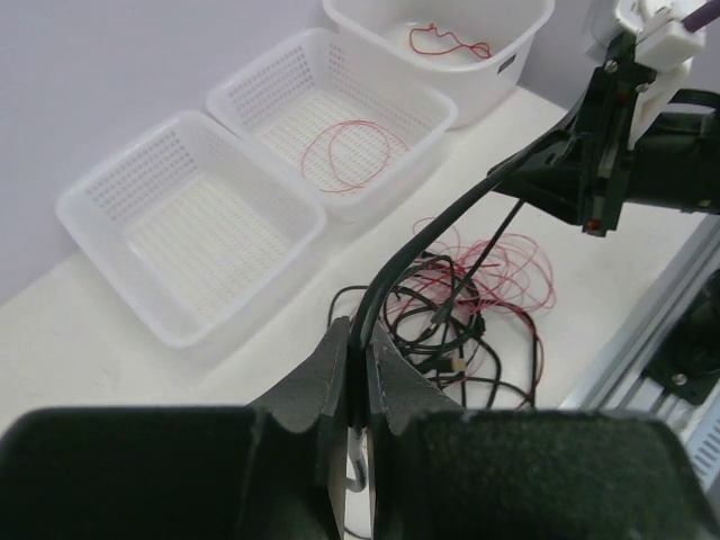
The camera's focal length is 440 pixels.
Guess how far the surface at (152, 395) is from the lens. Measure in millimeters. 598 millimeters.
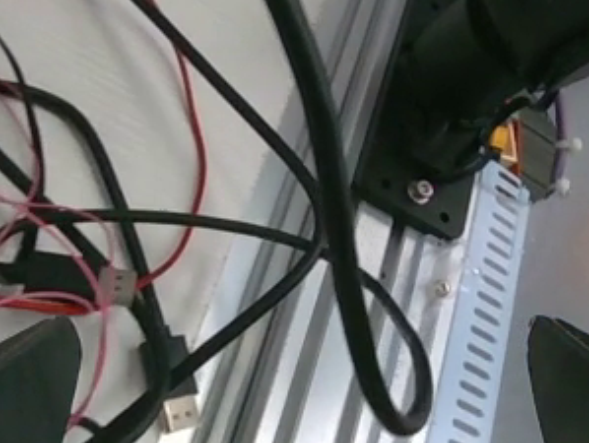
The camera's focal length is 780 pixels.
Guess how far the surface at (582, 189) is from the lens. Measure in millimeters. 508 millimeters.
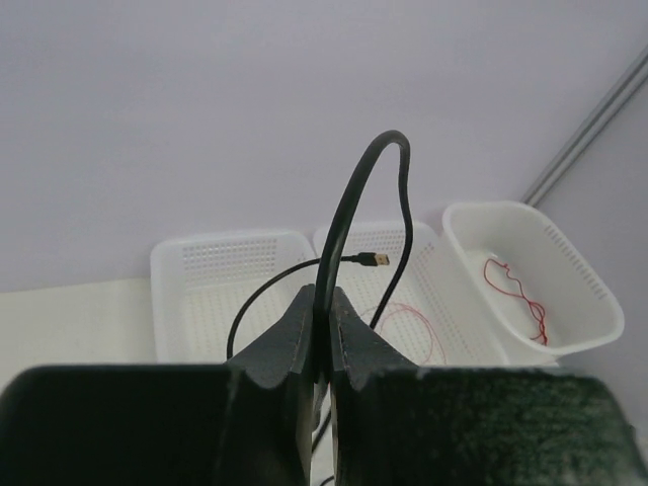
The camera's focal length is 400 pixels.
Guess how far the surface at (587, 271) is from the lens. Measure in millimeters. 788 millimeters.
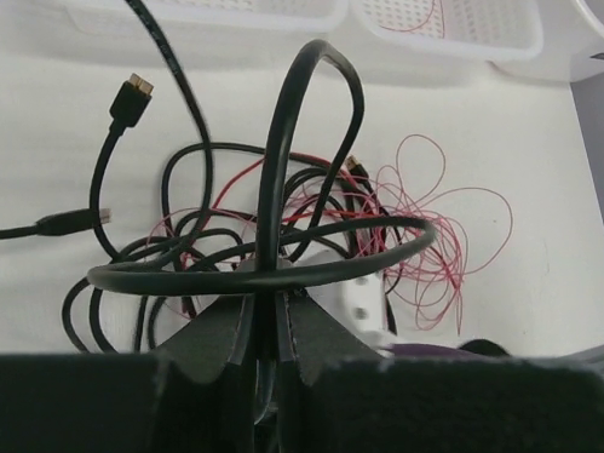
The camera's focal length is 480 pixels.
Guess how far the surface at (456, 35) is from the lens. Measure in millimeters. 621 millimeters.
